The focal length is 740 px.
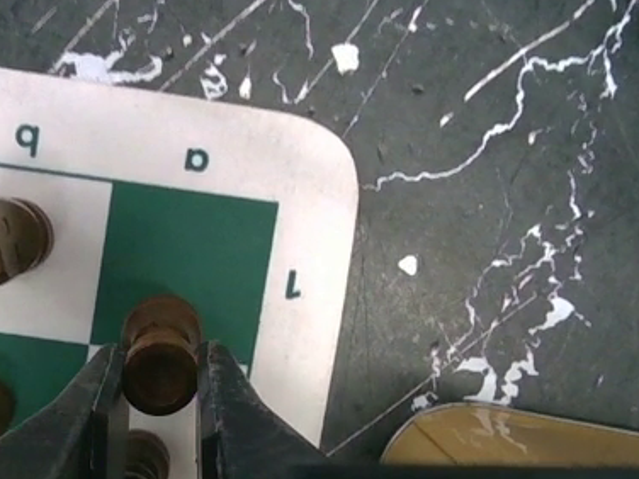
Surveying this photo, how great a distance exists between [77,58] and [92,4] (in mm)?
12

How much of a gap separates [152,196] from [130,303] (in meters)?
0.024

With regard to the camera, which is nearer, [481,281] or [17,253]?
[17,253]

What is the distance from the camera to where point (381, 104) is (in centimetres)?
17.0

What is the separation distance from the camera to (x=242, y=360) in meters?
0.166

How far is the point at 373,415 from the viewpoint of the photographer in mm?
173

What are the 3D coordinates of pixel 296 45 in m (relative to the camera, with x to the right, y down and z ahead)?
(-0.006, -0.043, 0.166)

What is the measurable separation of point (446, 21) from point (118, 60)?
0.240ft

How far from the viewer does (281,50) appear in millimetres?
165

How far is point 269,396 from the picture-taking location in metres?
0.167

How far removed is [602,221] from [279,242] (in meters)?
0.075

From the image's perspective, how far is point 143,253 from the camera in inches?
6.31

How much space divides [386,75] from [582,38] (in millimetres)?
45

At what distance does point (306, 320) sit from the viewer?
6.60 inches

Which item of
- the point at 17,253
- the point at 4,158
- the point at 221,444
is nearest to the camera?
the point at 221,444

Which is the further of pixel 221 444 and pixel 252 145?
pixel 252 145

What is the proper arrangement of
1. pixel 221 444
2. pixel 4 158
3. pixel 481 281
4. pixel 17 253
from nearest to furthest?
pixel 221 444 < pixel 17 253 < pixel 4 158 < pixel 481 281

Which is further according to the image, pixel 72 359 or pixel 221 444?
pixel 72 359

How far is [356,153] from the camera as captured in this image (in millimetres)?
170

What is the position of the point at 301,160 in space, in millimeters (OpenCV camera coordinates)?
(-5, -17, 166)

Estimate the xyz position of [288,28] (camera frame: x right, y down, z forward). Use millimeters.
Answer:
(-8, -47, 166)

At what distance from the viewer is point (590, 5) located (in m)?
0.178

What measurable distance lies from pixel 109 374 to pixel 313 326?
5.9 centimetres
